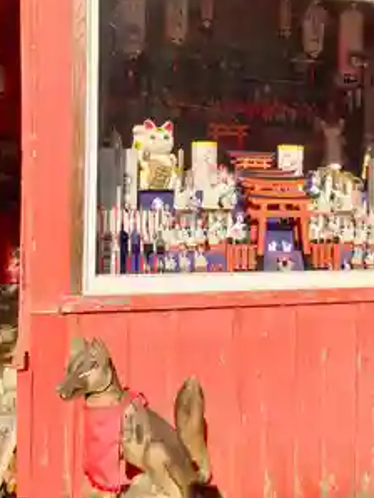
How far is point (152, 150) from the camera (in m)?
3.150
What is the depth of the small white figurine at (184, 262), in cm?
304.7
